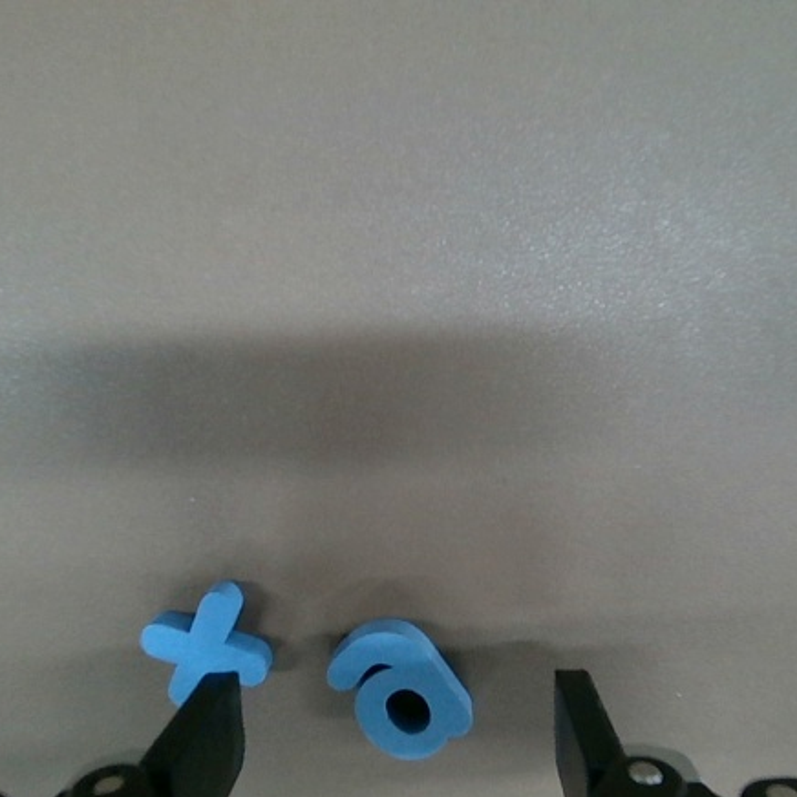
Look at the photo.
sensor-to-round blue letter located at (399, 688) distance: 6.4 inches
